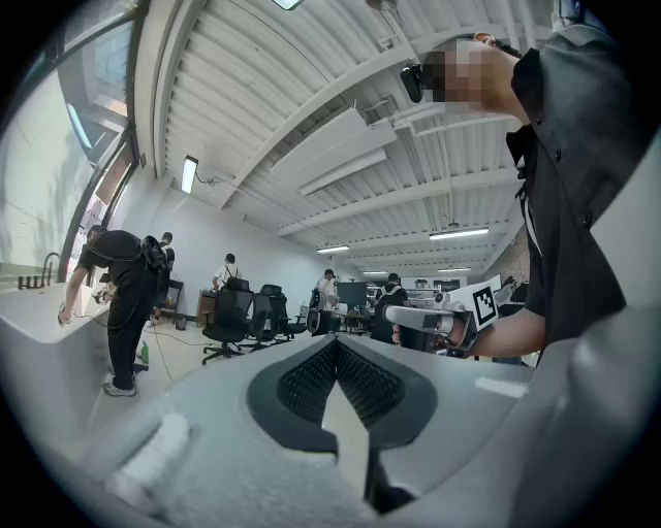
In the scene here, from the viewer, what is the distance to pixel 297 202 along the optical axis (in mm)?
3038

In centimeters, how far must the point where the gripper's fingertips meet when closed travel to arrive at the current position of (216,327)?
227.6

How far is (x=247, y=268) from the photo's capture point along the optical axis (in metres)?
3.520

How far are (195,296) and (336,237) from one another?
373.7 centimetres

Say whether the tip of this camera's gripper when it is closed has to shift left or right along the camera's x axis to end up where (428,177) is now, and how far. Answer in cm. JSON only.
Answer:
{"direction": "right", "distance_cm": 140.2}

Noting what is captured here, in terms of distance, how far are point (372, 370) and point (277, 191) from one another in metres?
3.176

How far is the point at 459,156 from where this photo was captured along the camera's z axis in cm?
142.1

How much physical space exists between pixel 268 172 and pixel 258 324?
2365 mm

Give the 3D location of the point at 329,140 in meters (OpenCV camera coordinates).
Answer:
(-0.025, -1.260, 1.383)

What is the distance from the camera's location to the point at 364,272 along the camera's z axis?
488.8 cm

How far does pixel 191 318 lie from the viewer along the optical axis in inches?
95.95

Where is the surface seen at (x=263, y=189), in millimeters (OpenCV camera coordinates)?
(-1301, -1380, 2670)

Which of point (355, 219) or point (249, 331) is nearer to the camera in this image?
point (249, 331)

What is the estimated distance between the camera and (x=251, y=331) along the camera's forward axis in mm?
1886

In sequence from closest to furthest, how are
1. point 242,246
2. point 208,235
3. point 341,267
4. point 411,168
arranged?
point 411,168 → point 208,235 → point 242,246 → point 341,267

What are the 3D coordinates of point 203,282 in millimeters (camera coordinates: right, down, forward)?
(-2731, 437, 2758)

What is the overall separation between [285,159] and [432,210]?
265.7cm

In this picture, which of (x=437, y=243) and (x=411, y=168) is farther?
(x=437, y=243)

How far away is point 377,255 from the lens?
4500 millimetres

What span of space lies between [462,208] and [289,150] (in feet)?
9.894

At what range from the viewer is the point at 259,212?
3536 mm

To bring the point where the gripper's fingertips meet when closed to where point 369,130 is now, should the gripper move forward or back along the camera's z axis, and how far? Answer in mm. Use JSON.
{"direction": "forward", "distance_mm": 1088}

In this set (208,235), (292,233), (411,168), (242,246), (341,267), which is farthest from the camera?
(341,267)

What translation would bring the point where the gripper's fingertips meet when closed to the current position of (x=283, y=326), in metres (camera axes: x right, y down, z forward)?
(-0.813, 1.017, 2.286)

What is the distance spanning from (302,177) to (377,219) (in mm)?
1866

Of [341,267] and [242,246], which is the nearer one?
[242,246]

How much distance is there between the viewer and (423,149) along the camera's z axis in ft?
4.942
